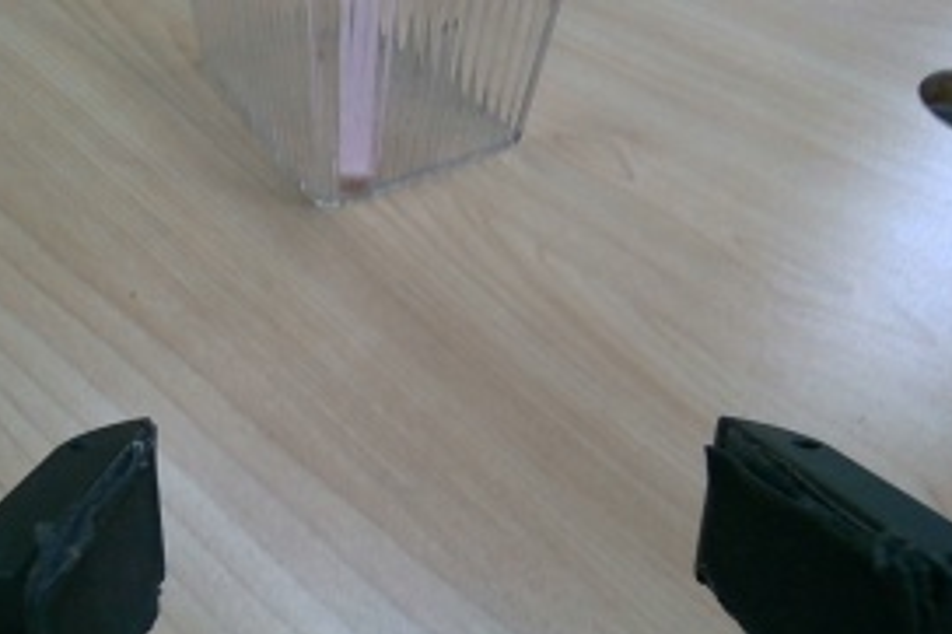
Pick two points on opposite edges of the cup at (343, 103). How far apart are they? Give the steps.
Physical size ≈ 10.1 cm
Edge pixels: (229, 103), (530, 103)
Size in pixels = 530 - 229 = 301 px
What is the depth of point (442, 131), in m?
0.234
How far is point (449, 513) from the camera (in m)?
0.177
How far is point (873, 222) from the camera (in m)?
0.240
